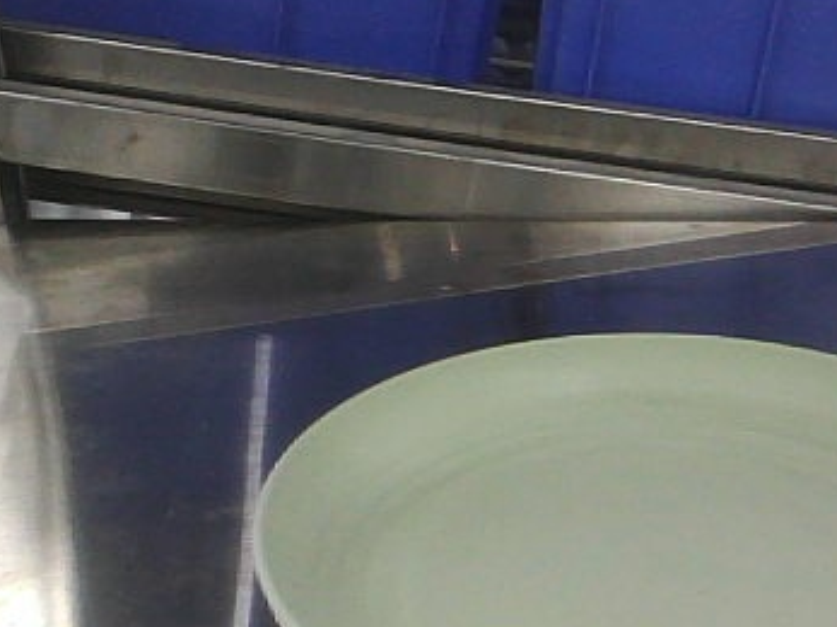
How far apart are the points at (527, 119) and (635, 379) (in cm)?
31.6
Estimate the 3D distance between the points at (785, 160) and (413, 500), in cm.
41.0
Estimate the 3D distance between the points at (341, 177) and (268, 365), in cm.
21.6
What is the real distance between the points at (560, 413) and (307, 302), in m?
0.317
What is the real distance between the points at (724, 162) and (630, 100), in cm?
7.1
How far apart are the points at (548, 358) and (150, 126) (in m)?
0.358
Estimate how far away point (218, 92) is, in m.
0.686
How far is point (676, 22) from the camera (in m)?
0.697
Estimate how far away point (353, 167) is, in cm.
66.5
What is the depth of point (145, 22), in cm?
75.4
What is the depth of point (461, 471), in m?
0.390
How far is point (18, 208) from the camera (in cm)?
71.2
